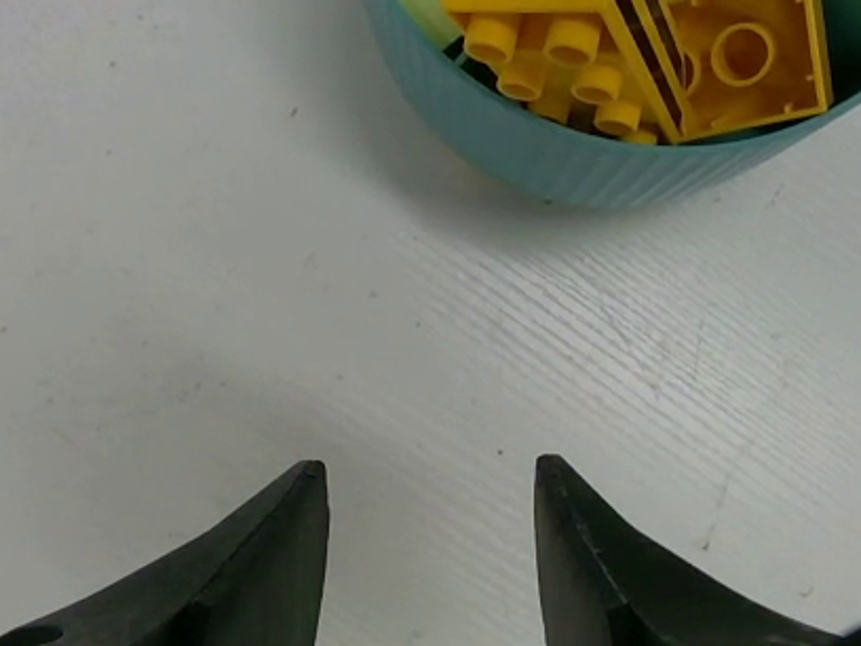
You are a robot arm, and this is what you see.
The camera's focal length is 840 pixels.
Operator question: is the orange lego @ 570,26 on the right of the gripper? yes
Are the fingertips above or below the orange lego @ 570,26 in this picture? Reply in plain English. The fingertips appear below the orange lego @ 570,26 in the picture.
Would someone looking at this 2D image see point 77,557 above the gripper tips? No.
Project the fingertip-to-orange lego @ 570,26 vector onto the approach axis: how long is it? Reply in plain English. In the pointing direction, the distance still to close between the jaws and the orange lego @ 570,26 is 57 mm.
